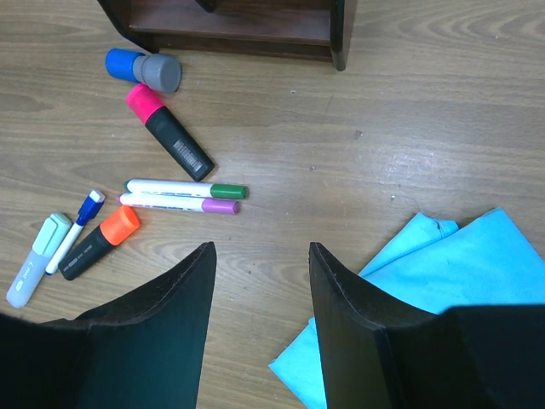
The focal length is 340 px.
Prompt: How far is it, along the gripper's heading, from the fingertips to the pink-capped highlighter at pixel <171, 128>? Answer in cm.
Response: around 16.9 centimetres

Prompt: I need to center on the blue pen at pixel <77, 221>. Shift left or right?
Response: left

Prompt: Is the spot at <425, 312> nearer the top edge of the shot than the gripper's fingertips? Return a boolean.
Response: false

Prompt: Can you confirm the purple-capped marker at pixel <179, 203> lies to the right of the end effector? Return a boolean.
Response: false

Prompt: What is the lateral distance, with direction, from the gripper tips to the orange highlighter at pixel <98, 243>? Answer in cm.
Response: 16.6 centimetres left

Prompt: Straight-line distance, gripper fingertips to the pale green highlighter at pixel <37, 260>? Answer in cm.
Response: around 31.5 centimetres

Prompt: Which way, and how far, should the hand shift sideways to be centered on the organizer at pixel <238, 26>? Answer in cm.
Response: 2.1 centimetres left

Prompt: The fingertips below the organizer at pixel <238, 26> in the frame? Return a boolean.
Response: true

